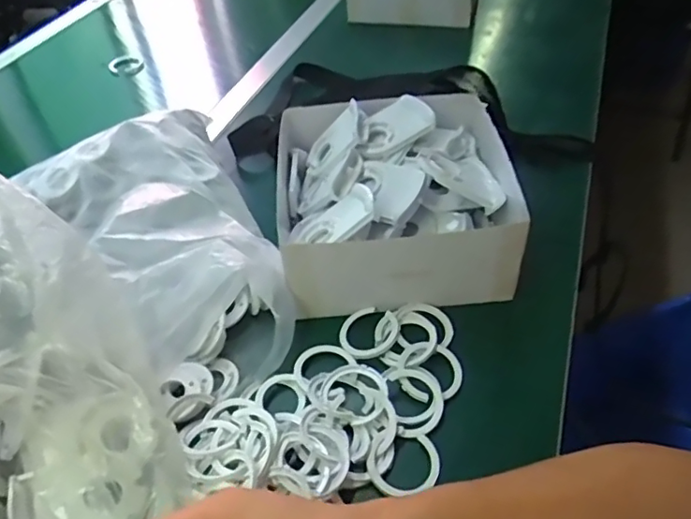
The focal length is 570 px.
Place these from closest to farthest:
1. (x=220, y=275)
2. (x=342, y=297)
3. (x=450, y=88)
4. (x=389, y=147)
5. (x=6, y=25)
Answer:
(x=220, y=275) < (x=342, y=297) < (x=389, y=147) < (x=450, y=88) < (x=6, y=25)

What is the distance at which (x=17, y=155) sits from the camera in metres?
2.265

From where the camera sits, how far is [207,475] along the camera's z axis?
15.10 inches

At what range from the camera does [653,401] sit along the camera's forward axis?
44.01 inches

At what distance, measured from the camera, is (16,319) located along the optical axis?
0.335 m

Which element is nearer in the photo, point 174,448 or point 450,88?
point 174,448

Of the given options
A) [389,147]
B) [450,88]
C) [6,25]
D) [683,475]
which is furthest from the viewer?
[6,25]

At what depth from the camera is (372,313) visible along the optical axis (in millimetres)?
503

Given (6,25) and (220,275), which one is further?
(6,25)

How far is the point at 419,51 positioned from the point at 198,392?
2.328ft

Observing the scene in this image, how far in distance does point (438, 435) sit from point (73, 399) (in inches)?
10.04

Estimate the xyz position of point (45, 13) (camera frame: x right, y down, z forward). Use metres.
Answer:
(-0.918, -0.752, 1.734)

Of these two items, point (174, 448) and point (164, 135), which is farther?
point (164, 135)

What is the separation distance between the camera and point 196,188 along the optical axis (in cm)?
53.1

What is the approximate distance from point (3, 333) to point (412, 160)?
0.366m

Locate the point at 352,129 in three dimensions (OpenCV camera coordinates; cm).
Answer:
(0.7, -12.4, 54.0)

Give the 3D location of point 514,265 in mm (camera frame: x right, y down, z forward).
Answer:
(142, 5, 477)

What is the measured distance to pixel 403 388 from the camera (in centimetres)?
44.6

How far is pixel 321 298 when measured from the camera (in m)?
0.489

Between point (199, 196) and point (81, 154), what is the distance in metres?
0.124

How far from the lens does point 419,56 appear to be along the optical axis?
0.945m

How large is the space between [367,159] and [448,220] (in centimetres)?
9.6

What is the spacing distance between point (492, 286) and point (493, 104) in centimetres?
29.9
